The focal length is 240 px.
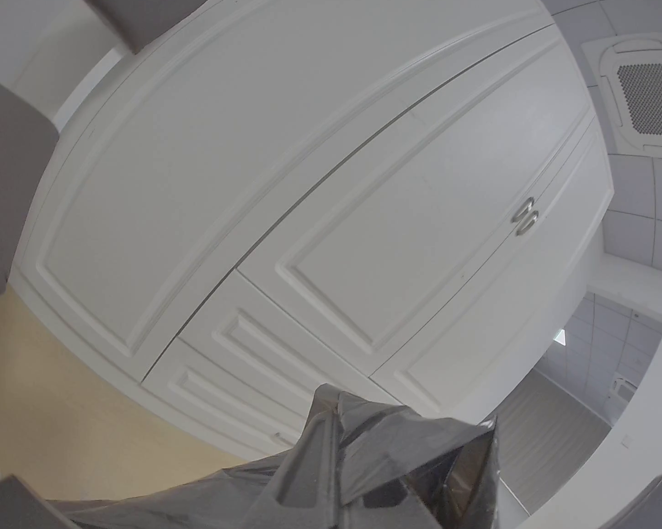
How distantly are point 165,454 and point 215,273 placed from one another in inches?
17.61

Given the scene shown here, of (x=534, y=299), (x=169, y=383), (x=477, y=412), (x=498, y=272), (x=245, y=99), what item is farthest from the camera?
(x=477, y=412)

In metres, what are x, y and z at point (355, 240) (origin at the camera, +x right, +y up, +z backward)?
(0.046, 0.046, -0.446)

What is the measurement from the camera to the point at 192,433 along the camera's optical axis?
466 millimetres

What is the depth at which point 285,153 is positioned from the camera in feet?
1.26

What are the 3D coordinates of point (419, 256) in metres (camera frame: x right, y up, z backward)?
(0.187, 0.021, -0.486)

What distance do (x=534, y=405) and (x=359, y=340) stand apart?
705.1cm

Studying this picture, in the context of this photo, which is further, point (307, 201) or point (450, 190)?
point (450, 190)

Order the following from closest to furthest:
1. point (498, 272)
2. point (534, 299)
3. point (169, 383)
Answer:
point (169, 383)
point (498, 272)
point (534, 299)

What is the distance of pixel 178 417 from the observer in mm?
446

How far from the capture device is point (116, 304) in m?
0.36

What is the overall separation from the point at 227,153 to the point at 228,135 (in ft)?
0.10

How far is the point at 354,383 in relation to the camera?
520mm

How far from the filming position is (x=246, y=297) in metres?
0.42

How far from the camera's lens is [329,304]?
464mm

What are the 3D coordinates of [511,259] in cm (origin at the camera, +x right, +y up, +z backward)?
(49.8, 2.6, -55.7)

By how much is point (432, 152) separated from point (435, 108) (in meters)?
0.10

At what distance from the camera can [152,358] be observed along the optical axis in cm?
40.1

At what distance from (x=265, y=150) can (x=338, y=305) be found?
0.31 meters

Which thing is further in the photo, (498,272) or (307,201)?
(498,272)

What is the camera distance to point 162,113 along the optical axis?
0.32 meters

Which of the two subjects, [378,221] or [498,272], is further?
[498,272]

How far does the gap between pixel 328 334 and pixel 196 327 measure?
265 millimetres
